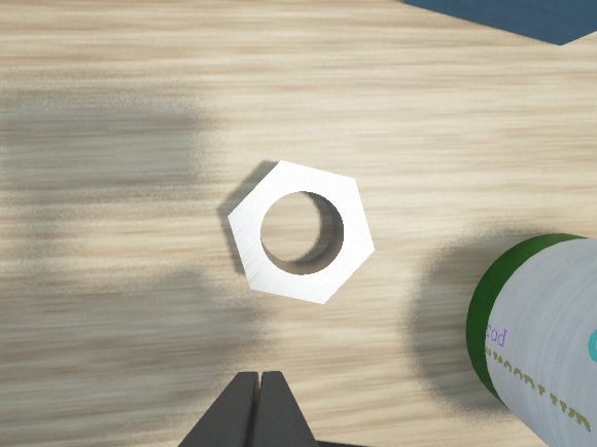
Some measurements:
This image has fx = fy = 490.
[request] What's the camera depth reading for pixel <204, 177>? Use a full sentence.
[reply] The distance from the camera to pixel <204, 177> is 16.0 cm.
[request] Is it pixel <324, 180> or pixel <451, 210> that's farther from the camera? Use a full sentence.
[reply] Of the two, pixel <324, 180> and pixel <451, 210>, the farther is pixel <451, 210>.
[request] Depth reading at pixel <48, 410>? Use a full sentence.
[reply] The estimated depth of pixel <48, 410> from the camera is 16.3 cm.
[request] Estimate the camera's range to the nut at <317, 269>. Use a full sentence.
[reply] The nut at <317, 269> sits 14.8 cm from the camera.
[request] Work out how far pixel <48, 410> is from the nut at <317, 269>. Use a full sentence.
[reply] The direct distance between pixel <48, 410> and the nut at <317, 269> works out to 9.8 cm.
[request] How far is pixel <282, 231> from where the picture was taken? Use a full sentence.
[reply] From where the picture was taken, pixel <282, 231> is about 16.4 cm away.
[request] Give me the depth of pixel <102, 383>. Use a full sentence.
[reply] The distance from the camera to pixel <102, 383> is 16.3 cm.
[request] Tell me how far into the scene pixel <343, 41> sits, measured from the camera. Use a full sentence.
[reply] From where the picture was taken, pixel <343, 41> is about 15.9 cm away.
